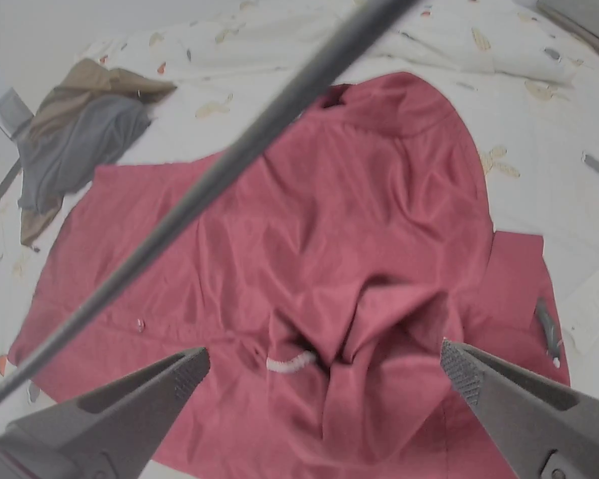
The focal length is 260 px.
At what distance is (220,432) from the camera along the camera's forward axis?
18.1cm

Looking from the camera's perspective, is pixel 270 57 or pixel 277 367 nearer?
pixel 277 367

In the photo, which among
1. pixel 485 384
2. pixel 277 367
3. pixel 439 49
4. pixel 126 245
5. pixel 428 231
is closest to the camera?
pixel 485 384

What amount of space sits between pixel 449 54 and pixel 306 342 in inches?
19.58

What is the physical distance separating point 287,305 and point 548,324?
0.733 ft

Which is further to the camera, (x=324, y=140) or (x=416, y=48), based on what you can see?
(x=416, y=48)

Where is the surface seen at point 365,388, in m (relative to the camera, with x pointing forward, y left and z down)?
(0.171, -0.045, 0.108)

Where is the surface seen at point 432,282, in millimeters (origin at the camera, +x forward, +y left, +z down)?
(200, -110, 37)

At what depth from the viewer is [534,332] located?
156 mm

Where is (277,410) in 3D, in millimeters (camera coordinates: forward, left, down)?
(180, 19, 130)

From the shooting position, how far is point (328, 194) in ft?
0.829

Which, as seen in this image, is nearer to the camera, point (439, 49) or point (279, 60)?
point (439, 49)

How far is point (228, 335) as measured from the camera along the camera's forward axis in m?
0.222

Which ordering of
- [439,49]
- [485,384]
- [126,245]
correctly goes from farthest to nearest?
1. [439,49]
2. [126,245]
3. [485,384]

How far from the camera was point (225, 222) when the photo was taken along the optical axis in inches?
10.44

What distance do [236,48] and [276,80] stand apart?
0.175 metres

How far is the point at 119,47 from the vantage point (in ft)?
2.486

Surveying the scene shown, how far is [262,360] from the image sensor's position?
202mm

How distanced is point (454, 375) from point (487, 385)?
20 millimetres

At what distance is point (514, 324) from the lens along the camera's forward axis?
15.6 centimetres

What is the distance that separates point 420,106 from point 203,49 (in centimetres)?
61.4

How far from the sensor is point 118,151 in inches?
17.67

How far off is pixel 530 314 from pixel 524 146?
232 millimetres
